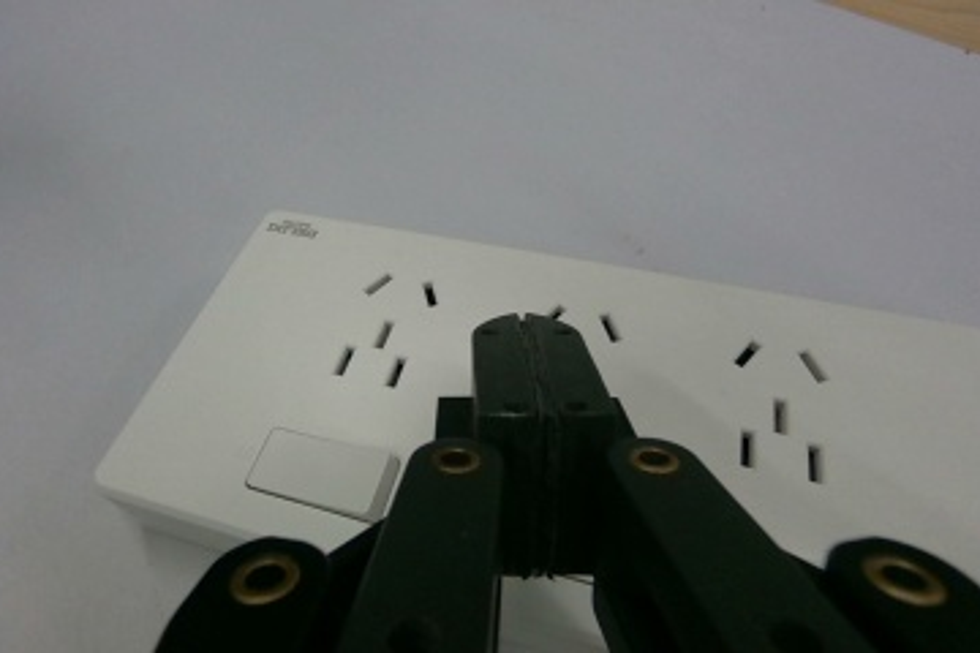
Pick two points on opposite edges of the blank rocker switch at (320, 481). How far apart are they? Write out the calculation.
Physical size ≈ 1.3 cm
Opposite edges: (313, 507), (332, 442)
Size in pixels = √((332 − 313)² + (507 − 442)²) = 68 px
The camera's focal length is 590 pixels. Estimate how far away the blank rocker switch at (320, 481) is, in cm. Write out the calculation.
Distance = focal length × physical size / size in pixels = 590 × 1.3 / 68 = 11.3 cm
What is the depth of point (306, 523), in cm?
11.5
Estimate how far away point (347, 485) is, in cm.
11.8
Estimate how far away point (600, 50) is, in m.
0.25
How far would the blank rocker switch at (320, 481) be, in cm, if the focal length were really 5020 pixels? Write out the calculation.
Distance = focal length × physical size / size in pixels = 5020 × 1.3 / 68 = 96.0 cm
